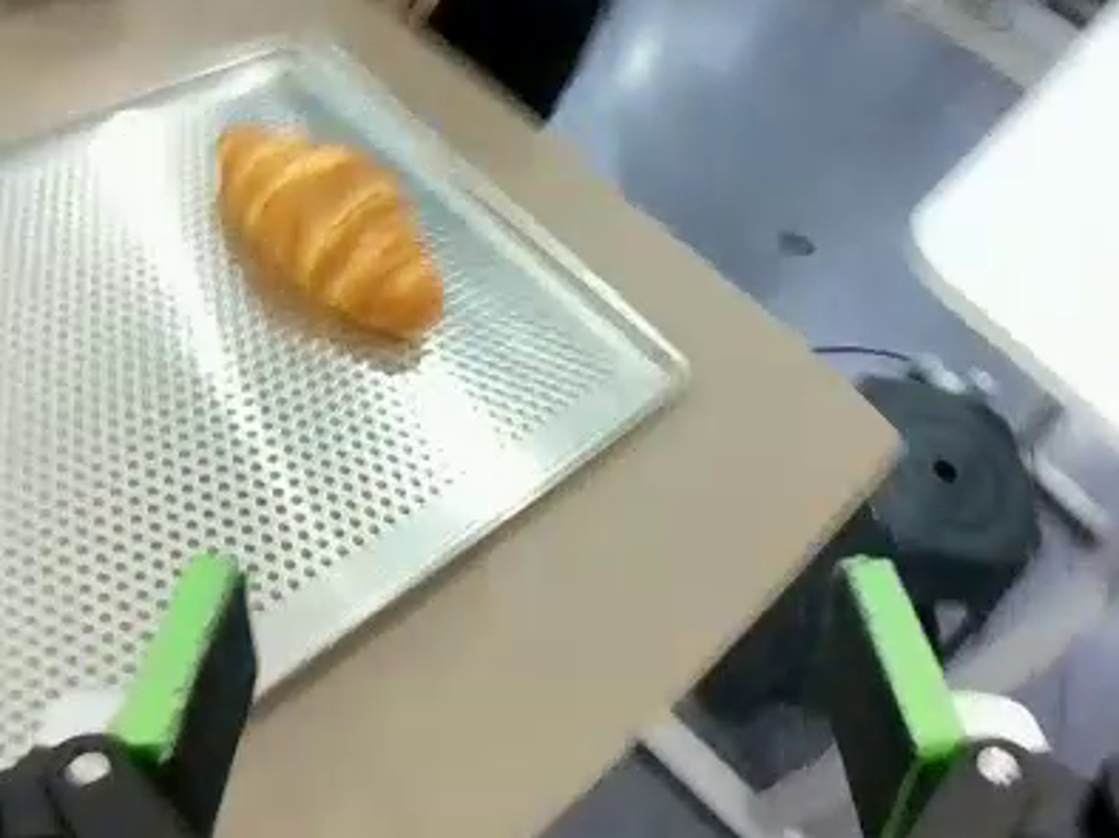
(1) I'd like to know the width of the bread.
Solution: About 3 inches
